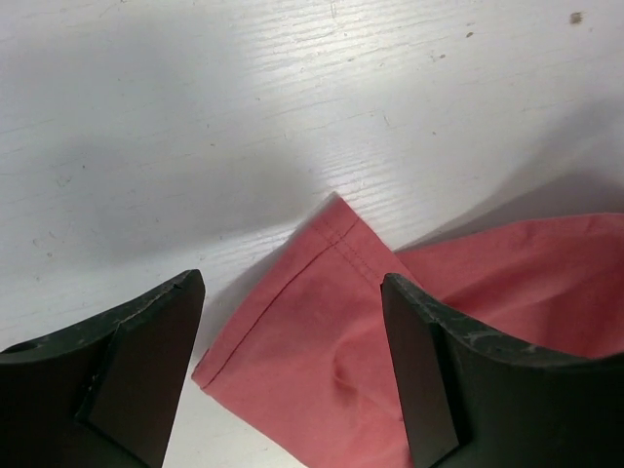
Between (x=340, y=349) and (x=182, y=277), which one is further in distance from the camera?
(x=340, y=349)

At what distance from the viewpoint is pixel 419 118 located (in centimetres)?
18.1

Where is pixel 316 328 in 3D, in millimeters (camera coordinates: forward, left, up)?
(201, -6, -47)

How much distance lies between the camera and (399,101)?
17.6cm

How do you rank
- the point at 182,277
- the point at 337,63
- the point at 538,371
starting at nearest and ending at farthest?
the point at 538,371, the point at 182,277, the point at 337,63

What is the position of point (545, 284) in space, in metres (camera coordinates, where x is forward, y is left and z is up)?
(0.216, -0.137, -0.027)

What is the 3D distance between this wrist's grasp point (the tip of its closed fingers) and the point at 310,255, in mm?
46

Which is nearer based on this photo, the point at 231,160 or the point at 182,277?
the point at 182,277

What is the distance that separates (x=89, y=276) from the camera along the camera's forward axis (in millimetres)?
178

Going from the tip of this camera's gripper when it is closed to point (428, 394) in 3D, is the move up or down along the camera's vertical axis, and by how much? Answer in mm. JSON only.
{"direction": "down", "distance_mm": 22}

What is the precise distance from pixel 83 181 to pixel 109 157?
1.6cm

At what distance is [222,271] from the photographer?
192 millimetres

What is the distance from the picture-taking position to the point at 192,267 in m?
0.187

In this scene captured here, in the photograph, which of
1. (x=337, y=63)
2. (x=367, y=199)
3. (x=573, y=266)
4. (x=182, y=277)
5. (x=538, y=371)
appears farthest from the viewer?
(x=573, y=266)

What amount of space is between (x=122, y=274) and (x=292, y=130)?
0.344 feet

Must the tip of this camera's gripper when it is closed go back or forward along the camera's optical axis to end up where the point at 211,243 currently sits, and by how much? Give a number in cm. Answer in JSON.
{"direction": "forward", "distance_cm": 3.5}

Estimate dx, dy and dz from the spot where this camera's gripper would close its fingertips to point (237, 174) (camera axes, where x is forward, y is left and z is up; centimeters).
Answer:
(2.4, 2.5, 4.6)

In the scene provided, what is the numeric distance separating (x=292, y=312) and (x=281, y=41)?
0.410 feet

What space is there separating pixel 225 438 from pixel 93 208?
0.531 ft

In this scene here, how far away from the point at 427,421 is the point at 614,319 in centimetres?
18.7

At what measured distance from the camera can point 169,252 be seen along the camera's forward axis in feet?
0.597

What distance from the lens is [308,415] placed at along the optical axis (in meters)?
0.216

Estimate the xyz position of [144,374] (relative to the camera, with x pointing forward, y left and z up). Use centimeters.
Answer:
(9.9, 4.2, -3.6)

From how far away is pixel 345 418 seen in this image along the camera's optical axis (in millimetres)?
225

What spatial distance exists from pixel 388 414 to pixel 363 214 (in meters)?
0.122

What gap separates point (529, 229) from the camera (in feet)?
0.688
